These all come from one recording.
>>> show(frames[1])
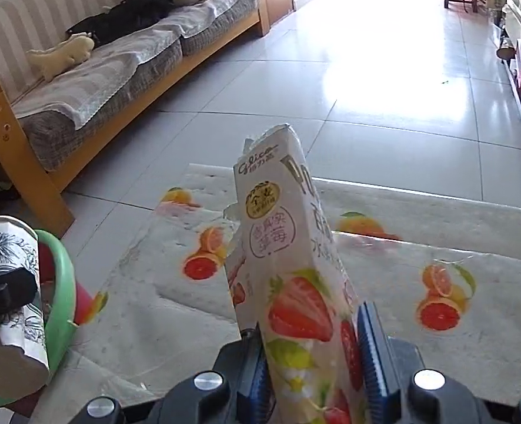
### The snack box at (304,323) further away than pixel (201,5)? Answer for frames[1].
No

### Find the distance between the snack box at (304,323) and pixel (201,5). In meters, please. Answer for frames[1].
2.00 m

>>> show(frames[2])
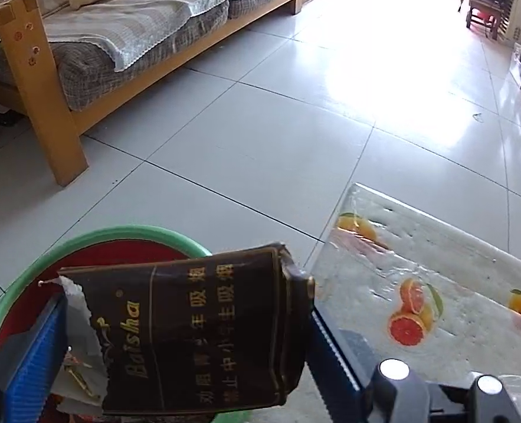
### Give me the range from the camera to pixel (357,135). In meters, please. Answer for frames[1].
1.26 m

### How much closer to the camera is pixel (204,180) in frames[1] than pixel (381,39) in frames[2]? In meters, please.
1.47 m

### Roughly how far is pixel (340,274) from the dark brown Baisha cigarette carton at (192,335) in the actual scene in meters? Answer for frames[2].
0.29 m

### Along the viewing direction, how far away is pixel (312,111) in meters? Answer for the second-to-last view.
1.43 m

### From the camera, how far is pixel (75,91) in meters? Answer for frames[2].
0.87 m

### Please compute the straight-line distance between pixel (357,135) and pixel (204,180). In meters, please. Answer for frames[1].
0.91 m

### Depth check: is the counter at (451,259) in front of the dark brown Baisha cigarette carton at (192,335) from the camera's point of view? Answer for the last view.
No

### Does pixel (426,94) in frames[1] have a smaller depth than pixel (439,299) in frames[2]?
No

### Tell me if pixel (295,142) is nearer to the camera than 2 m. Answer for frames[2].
Yes

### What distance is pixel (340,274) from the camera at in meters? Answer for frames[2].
0.36 m

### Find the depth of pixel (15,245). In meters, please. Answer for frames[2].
0.84 m

